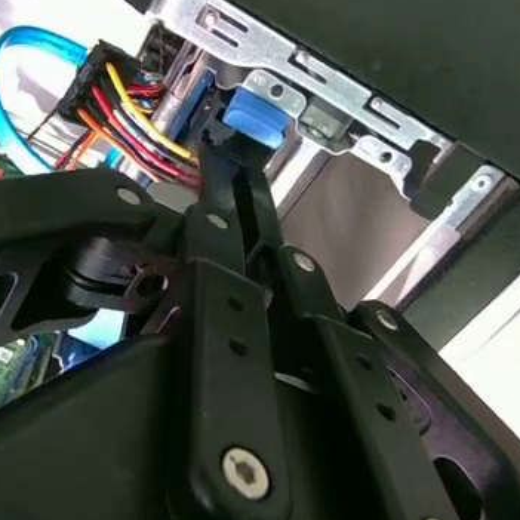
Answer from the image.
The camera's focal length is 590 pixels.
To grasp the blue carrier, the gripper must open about 0.010 m.
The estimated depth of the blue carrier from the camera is 0.156 m.
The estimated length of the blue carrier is 0.017 m.
